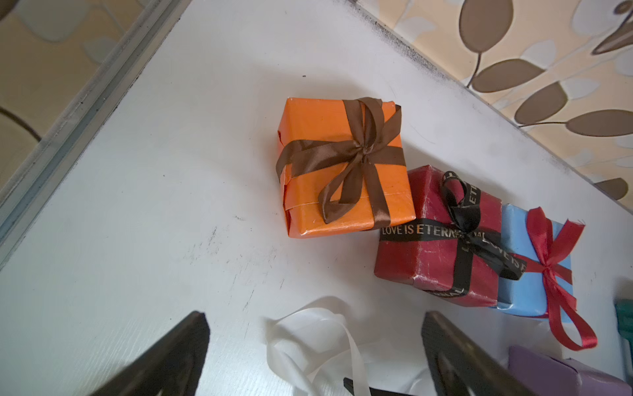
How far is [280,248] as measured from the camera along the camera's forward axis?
274 mm

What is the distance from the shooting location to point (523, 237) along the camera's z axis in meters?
0.299

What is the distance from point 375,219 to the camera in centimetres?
22.9

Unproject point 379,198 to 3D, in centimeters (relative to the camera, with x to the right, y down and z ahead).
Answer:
(6.8, 0.1, 23.4)

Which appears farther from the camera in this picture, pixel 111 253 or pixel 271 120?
pixel 271 120

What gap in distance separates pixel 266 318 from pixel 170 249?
12.9 cm

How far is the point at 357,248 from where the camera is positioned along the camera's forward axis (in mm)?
306

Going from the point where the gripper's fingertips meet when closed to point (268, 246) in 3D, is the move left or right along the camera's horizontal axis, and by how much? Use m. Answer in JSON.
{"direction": "left", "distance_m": 0.059}

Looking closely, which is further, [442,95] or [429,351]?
[442,95]

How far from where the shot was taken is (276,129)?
0.978 ft

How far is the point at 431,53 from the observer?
427 mm

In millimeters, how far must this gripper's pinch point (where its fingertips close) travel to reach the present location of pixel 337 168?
151

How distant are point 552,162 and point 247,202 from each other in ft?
2.134

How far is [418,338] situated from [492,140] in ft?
1.234

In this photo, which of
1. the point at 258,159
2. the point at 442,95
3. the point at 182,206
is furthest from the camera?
the point at 442,95

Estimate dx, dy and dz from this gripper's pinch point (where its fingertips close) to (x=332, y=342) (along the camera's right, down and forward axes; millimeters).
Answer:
(20, 118, 180)

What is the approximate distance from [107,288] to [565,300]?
1.764ft

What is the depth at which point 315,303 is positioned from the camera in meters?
0.276

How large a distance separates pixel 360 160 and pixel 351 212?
52 millimetres

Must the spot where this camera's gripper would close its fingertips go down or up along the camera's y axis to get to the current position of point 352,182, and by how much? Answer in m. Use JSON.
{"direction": "up", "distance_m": 0.065}

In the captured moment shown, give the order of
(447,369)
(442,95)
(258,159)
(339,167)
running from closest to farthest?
(447,369) < (339,167) < (258,159) < (442,95)

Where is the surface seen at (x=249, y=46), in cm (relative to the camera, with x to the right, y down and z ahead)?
(-9.2, -19.8, 30.7)

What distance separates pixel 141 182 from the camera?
0.790ft

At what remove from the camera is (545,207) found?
45.4 cm

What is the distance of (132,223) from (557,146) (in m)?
0.812

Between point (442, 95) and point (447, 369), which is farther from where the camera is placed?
point (442, 95)

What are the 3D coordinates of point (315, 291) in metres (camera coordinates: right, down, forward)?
(-0.001, 0.110, 0.278)
